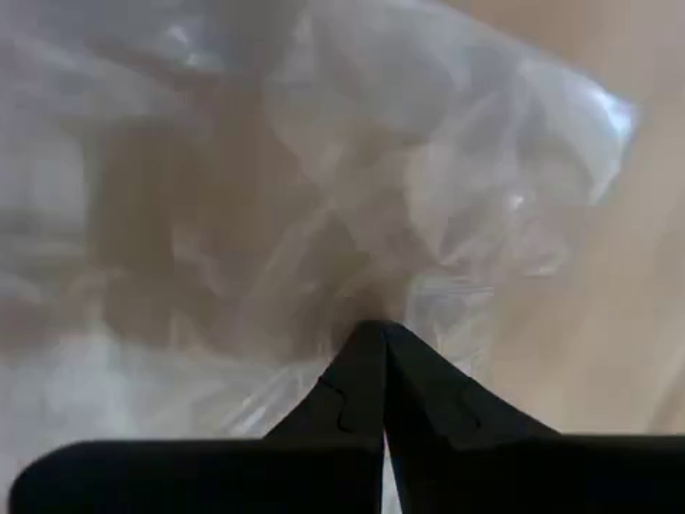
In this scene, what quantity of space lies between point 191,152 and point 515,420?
0.061m

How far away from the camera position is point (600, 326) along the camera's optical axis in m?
0.116

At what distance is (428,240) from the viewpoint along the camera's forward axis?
9.3 centimetres

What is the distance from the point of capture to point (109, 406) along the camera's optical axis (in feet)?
0.281

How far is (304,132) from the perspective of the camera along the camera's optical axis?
3.04 inches

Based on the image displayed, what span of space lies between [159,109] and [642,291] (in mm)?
116

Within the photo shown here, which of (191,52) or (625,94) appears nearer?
(191,52)

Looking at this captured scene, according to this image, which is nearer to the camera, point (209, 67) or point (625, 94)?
point (209, 67)

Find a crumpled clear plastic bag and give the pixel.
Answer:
(304, 170)

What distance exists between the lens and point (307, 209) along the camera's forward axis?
3.26 inches

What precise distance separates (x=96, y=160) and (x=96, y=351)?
34mm

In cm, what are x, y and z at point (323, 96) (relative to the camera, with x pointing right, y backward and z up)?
(-0.3, -7.6, 2.6)

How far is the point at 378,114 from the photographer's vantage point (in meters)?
0.080

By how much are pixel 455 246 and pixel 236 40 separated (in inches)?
2.20

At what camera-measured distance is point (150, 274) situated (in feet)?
0.257

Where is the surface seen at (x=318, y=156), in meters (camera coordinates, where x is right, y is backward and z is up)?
(-0.004, -0.080, 0.017)

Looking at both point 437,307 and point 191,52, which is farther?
point 437,307

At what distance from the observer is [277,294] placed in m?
0.088
